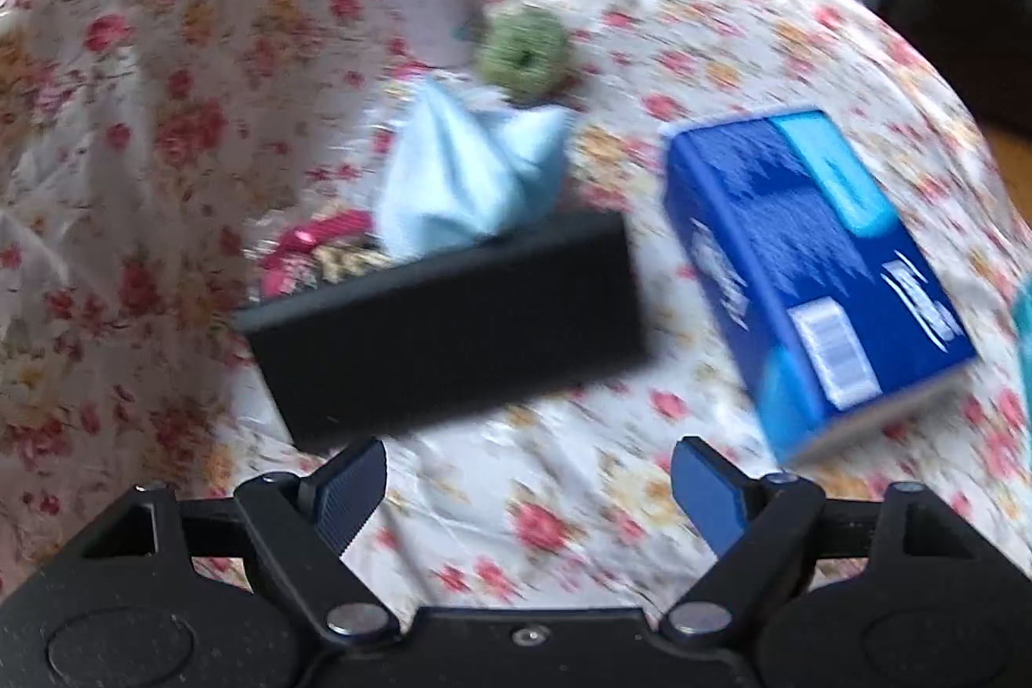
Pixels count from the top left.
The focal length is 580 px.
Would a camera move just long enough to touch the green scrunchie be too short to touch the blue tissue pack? no
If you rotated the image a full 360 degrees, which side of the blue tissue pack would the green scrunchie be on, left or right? left
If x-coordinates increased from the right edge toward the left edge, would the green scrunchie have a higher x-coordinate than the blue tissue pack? yes
